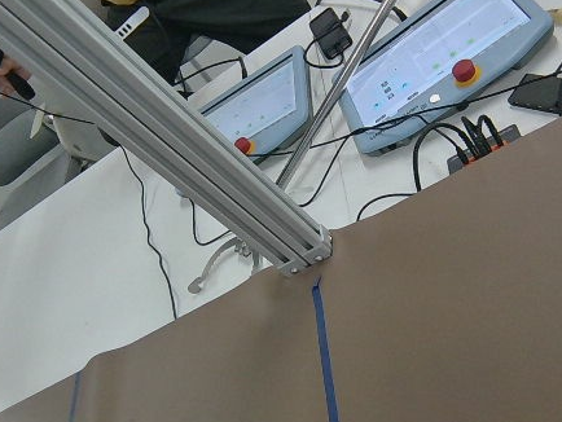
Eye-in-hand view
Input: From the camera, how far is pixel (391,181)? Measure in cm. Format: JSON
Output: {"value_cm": 81.5}
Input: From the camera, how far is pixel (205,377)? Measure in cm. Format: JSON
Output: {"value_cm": 68.0}
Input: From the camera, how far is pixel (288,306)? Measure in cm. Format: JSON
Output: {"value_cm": 65.9}
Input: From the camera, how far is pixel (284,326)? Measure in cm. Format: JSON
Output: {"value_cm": 64.6}
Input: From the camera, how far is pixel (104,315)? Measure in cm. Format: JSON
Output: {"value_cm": 108.3}
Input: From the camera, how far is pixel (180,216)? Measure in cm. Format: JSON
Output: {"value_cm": 110.5}
